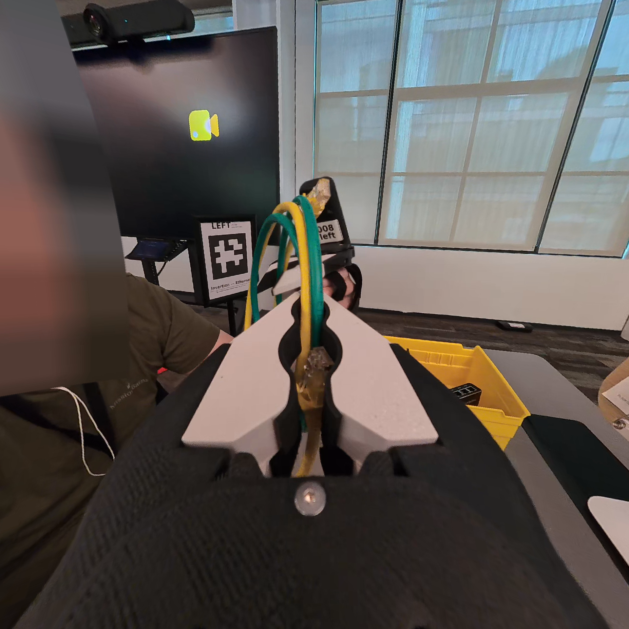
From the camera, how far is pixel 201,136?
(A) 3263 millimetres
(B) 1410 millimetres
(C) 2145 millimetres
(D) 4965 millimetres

(B) 1410 millimetres

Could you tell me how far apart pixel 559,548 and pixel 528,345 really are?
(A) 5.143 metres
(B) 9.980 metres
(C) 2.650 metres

(C) 2.650 metres

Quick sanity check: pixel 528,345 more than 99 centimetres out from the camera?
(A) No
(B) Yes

(B) Yes

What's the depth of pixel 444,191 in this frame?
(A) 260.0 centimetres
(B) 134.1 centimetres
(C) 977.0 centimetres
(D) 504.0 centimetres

(A) 260.0 centimetres

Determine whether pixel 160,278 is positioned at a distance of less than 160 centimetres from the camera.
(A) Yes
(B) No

(B) No

